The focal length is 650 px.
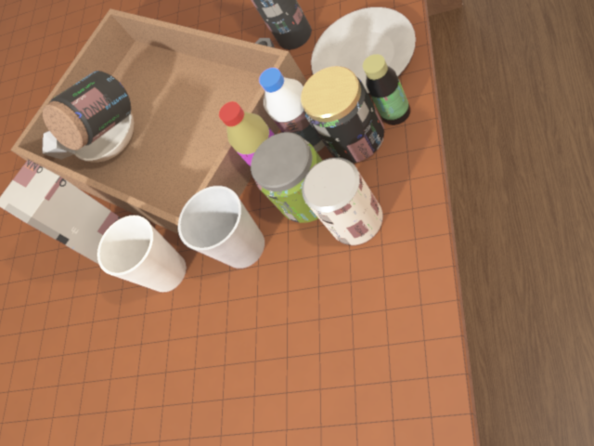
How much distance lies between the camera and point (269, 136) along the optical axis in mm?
883

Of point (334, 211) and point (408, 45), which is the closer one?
point (334, 211)

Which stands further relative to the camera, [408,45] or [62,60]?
[62,60]

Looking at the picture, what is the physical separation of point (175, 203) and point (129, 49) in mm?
372

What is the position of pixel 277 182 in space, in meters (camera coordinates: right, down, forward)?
(-0.025, -0.051, 0.823)

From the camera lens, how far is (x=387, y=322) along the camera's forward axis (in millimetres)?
800

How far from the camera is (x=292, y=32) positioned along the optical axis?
1.03 metres

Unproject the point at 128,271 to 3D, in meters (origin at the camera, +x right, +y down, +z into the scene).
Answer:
(-0.218, 0.063, 0.859)

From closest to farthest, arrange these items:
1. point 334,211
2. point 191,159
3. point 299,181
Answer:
point 334,211, point 299,181, point 191,159

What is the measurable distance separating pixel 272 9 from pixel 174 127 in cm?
25.2

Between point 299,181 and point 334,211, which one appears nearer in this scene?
point 334,211

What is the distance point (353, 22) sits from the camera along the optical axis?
3.334 feet

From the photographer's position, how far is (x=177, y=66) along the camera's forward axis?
3.756 feet

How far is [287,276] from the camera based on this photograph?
88.4 centimetres

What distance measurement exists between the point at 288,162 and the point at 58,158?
476 mm

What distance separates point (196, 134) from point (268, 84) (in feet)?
0.82

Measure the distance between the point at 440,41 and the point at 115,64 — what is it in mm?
1064

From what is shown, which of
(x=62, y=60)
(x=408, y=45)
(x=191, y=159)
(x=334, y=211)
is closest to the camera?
(x=334, y=211)

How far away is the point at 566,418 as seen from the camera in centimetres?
135.8

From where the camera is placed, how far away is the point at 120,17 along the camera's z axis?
1150 millimetres

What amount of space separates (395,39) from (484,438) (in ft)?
2.96

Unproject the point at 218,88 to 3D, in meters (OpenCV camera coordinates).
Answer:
(-0.129, -0.221, 1.083)

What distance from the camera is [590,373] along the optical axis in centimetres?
137.5
